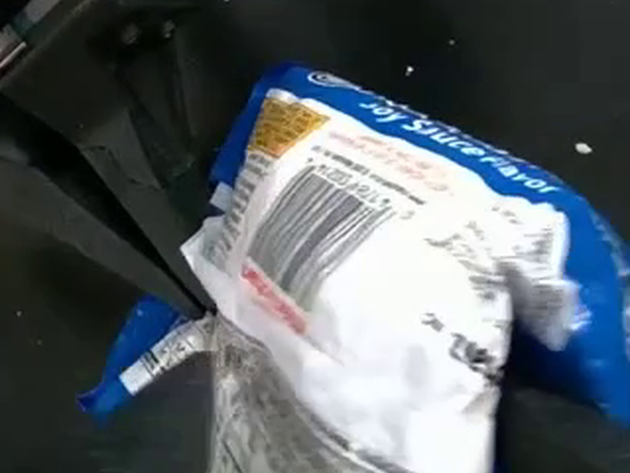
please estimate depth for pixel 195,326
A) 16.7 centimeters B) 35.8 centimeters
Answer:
A)
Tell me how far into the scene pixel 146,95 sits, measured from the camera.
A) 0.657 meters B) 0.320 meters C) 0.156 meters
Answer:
C)
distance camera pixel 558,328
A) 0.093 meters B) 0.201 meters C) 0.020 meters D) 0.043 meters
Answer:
A)
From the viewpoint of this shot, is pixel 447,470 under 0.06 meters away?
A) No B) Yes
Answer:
A)
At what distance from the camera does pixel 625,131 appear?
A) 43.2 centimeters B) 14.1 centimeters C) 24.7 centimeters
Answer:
B)
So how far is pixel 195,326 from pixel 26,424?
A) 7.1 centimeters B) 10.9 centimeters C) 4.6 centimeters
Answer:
A)
